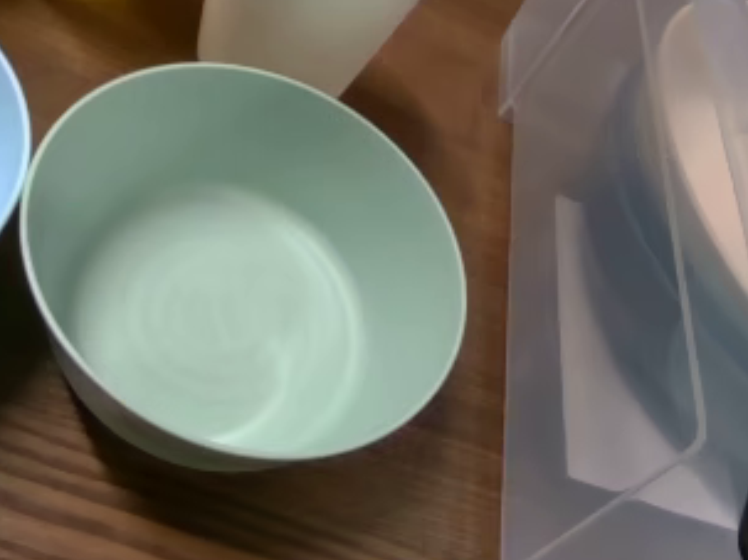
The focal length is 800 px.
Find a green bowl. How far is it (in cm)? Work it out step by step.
Location: (240, 302)
Edge pixels: (177, 66), (308, 459)
Size in pixels = √((308 - 177)² + (459 - 66)²) = 414 px
True size ≈ 11.6 cm
Distance = focal length × true size / size in pixels = 800 × 11.6 / 414 = 22.4 cm
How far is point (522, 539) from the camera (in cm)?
22.6
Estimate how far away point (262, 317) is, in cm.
24.4
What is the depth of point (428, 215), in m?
0.24
